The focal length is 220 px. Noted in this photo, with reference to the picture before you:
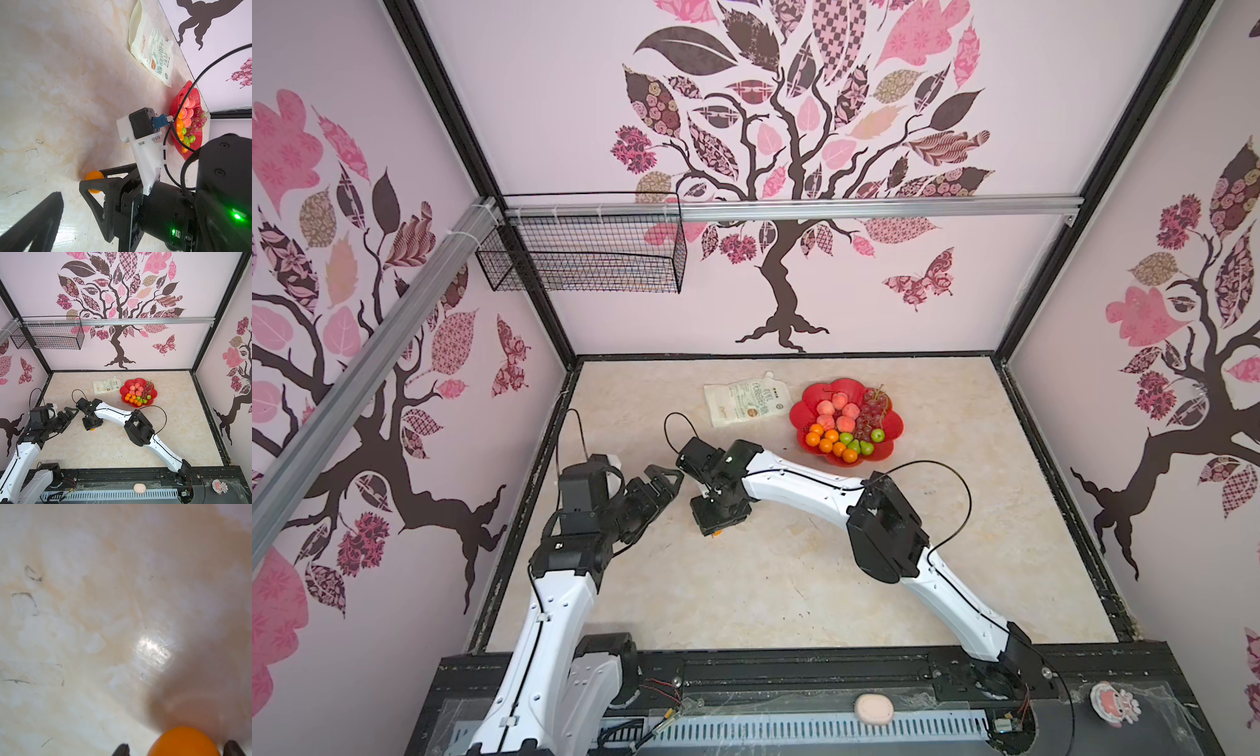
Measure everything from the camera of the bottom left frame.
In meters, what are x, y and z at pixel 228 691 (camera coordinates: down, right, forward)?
(0.024, 0.042, 0.084)

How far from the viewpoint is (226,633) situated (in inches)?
3.06

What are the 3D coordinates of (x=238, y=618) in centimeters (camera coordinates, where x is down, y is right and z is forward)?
(-0.4, 4.1, 7.4)

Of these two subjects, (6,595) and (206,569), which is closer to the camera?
(206,569)

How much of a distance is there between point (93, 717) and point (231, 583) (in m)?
0.093

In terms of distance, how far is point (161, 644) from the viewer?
9.2cm

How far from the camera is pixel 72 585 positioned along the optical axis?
103 millimetres

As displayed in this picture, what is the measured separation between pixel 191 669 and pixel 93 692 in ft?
0.169

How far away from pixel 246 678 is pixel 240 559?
0.139 feet

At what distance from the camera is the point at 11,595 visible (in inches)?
4.75

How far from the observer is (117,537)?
0.285ft

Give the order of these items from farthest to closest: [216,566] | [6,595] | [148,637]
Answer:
1. [6,595]
2. [148,637]
3. [216,566]

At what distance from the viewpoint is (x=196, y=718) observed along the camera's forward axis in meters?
0.095

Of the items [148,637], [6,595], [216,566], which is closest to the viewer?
[216,566]

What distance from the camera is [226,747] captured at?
83mm

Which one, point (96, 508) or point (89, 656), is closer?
point (96, 508)

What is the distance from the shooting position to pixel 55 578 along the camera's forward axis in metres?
0.106

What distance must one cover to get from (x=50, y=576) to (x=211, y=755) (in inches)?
3.77

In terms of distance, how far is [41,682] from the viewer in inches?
5.16

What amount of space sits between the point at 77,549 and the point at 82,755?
10.4cm

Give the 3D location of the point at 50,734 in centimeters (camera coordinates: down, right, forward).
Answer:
(5.6, -4.0, 14.2)

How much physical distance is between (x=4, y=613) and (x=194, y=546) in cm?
9.8

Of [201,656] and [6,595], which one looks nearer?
[201,656]
